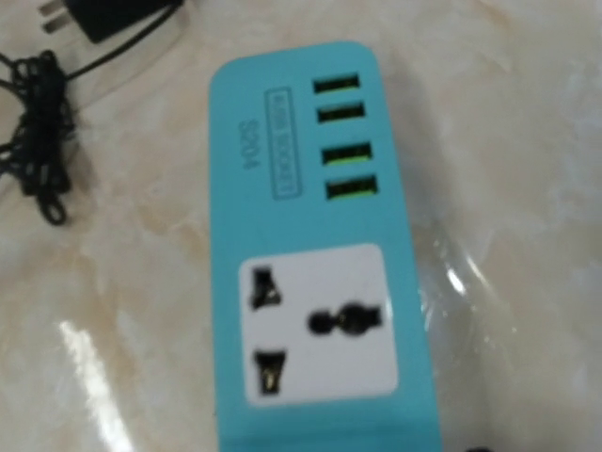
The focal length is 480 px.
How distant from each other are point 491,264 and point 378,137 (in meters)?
0.051

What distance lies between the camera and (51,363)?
14.3cm

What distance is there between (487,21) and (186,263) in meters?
0.138

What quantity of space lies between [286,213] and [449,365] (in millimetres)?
62

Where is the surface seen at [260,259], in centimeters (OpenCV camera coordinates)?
(-0.9, 0.8, 11.3)

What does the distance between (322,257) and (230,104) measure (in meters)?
0.051

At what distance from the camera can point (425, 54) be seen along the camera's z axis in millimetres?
162

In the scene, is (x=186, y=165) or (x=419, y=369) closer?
(x=419, y=369)

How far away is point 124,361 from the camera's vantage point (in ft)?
0.459

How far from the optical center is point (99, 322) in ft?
0.477

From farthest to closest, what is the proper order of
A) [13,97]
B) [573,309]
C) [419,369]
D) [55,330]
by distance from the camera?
1. [13,97]
2. [55,330]
3. [573,309]
4. [419,369]

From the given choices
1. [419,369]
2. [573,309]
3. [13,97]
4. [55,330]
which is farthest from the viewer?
[13,97]

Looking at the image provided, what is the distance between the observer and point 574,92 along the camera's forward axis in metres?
0.149

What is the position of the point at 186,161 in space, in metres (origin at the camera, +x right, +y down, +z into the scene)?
(-0.037, -0.022, 0.161)

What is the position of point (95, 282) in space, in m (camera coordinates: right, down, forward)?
(-0.066, 0.018, 0.150)

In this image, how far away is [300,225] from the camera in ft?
0.374

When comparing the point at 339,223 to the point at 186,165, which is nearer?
the point at 339,223

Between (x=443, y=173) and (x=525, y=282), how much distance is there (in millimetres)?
41

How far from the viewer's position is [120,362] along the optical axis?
0.140m

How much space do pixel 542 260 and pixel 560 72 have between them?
0.230 feet

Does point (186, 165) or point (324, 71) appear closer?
point (324, 71)

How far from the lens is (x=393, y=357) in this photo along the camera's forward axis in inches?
3.96

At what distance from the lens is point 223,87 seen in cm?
13.2
